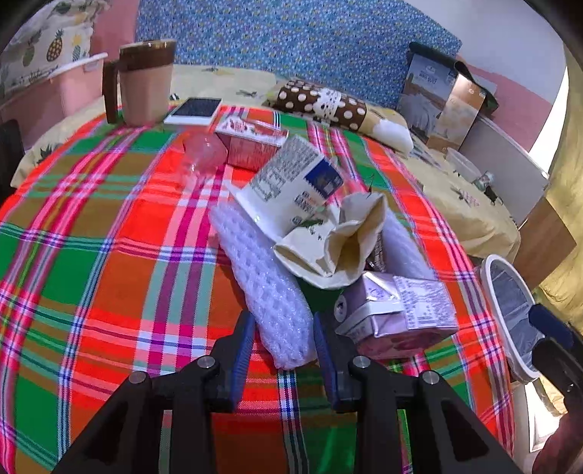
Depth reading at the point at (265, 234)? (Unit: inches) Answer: 5.5 inches
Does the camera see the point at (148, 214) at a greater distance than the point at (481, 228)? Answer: no
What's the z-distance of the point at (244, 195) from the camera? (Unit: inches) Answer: 5.9 inches
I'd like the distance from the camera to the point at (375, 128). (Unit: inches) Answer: 25.8 inches
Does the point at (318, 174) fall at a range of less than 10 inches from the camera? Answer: yes
